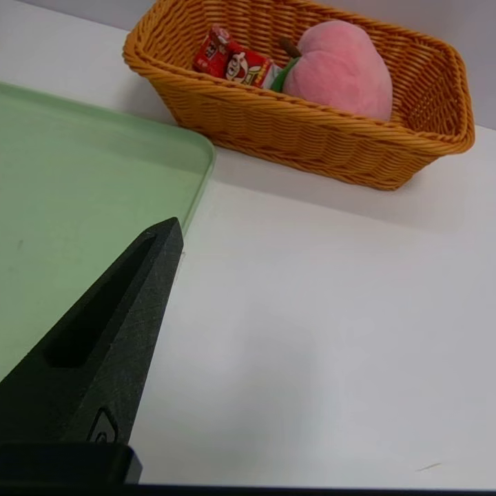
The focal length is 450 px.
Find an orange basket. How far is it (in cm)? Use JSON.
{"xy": [369, 152], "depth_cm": 37.9}
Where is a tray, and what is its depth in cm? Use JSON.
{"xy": [23, 178], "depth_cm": 35.0}
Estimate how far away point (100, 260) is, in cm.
32.0
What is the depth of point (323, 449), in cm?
27.3
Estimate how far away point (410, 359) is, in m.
0.325
